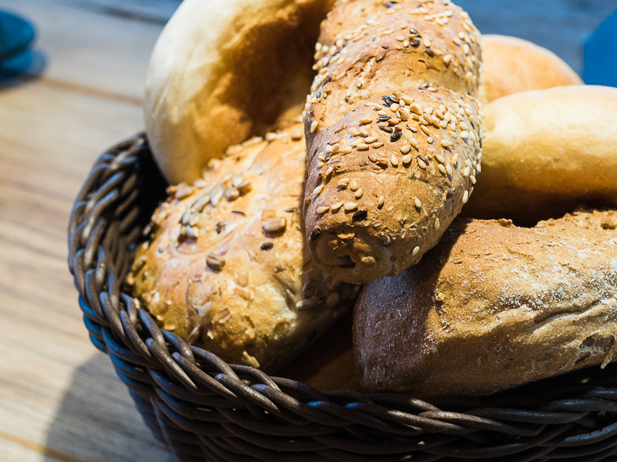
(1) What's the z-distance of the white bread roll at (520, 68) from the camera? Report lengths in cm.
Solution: 41.6 cm
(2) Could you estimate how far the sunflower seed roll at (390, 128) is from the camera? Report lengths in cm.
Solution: 34.4 cm
